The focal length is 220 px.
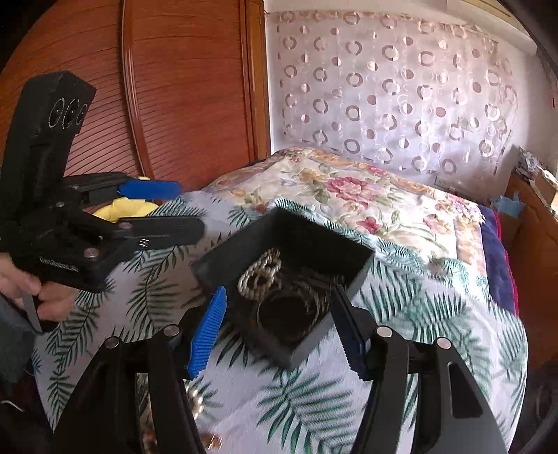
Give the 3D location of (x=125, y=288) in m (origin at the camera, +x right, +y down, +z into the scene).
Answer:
(-0.209, 0.072, 0.234)

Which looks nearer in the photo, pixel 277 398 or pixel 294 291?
pixel 277 398

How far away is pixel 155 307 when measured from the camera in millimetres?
213

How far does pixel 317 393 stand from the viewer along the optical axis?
0.141 metres

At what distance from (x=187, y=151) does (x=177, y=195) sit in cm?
88.5

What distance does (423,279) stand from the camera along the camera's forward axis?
0.219 meters

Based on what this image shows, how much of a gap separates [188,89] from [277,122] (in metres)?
1.460

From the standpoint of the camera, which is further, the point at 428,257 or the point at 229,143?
the point at 229,143

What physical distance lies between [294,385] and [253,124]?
53.00 inches

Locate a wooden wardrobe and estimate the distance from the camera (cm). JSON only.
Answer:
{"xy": [181, 87], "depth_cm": 72.6}

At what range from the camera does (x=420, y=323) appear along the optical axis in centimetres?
17.7

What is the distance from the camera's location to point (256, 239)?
9.70 inches

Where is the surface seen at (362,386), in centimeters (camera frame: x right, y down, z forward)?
(7.2, 12.9, 14.0)

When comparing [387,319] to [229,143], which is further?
[229,143]

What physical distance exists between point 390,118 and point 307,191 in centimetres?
123.1

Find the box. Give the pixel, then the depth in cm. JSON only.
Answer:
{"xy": [286, 240], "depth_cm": 25.8}

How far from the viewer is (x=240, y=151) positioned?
121.6 cm

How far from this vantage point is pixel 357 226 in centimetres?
75.2

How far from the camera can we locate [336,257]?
0.217 metres
